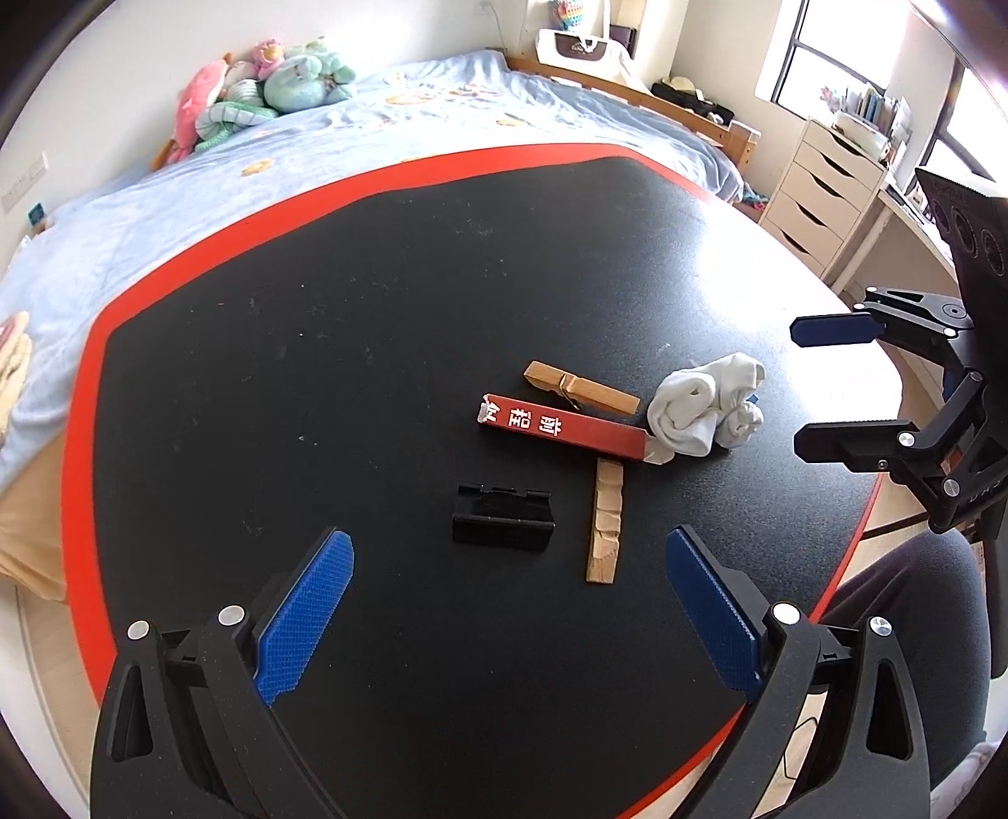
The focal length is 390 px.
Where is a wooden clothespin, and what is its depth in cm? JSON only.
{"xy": [579, 390], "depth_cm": 19.0}
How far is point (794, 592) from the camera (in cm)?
15.3
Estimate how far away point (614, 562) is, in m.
0.156
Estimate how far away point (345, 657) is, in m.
0.127
